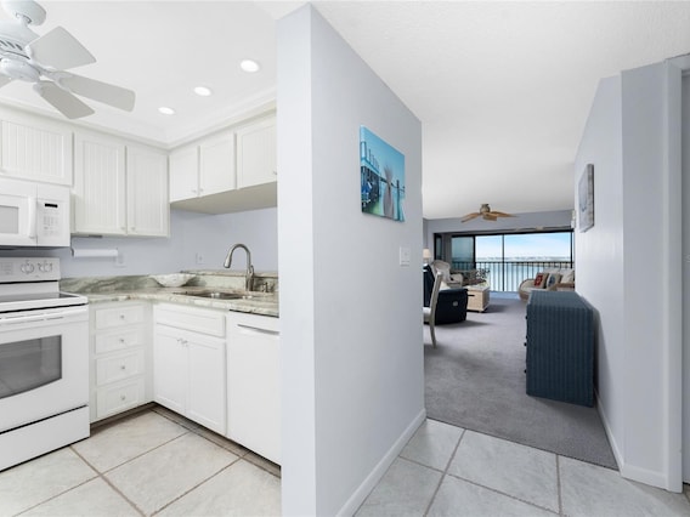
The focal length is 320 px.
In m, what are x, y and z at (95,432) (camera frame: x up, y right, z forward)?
(-1.16, -1.67, 2.14)

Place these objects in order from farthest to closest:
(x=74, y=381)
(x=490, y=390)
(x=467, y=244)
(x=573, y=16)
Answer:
(x=467, y=244) > (x=490, y=390) > (x=74, y=381) > (x=573, y=16)

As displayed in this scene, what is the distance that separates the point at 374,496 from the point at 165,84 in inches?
109

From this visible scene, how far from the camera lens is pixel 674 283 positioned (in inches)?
63.8

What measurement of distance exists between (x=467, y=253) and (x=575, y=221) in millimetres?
6268

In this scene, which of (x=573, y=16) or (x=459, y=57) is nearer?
(x=573, y=16)

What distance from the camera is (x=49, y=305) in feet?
6.43

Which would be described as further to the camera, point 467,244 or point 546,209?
point 467,244

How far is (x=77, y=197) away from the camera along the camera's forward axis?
2473 mm

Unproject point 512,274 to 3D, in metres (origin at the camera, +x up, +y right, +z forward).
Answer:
(-0.49, 4.95, 9.69)

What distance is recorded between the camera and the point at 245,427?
1829 millimetres

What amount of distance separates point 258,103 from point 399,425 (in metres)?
2.35

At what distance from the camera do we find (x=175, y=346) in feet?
7.40

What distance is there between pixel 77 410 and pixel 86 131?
2060mm

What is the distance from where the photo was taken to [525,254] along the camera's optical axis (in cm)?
947

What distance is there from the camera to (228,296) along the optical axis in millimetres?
2705

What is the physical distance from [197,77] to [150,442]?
92.6 inches

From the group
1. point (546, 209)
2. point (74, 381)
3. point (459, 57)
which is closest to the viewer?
point (459, 57)

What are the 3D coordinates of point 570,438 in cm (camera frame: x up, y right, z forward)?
(-115, 144, 209)

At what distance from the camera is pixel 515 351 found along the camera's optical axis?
3959 mm

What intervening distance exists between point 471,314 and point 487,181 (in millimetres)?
2775

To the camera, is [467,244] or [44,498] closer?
[44,498]

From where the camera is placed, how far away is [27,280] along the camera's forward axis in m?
2.29
